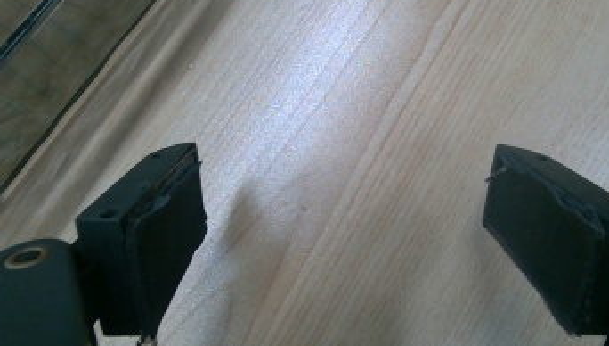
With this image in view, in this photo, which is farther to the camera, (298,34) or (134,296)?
(298,34)

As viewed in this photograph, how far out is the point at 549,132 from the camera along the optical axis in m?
0.12

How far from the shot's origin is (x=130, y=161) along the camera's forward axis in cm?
12.9

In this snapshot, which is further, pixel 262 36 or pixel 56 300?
pixel 262 36

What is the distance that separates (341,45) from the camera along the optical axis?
132 millimetres

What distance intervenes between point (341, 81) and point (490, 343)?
0.09 metres

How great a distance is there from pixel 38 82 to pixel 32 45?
13 millimetres

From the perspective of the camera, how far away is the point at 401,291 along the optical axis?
0.12 m

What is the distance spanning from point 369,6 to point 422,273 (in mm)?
92

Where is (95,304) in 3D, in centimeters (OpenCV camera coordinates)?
(-3.8, 2.4, 7.1)

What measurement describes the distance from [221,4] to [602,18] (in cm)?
13.2

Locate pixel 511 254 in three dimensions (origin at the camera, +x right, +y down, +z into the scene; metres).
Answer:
(0.050, 0.019, 0.090)

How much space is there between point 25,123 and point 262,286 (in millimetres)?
88

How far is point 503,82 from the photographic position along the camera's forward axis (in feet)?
0.41

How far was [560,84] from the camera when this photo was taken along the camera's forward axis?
0.407 feet

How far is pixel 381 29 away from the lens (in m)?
0.13

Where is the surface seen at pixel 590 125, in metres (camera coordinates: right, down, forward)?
(0.093, -0.015, 0.121)

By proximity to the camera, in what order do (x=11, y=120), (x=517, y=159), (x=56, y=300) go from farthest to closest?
(x=11, y=120), (x=517, y=159), (x=56, y=300)

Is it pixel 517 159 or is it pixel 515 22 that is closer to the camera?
pixel 517 159

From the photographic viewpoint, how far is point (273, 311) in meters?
0.12

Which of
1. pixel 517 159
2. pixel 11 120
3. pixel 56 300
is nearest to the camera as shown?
pixel 56 300

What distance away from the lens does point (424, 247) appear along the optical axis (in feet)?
0.39

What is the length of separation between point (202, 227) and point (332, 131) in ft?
0.17
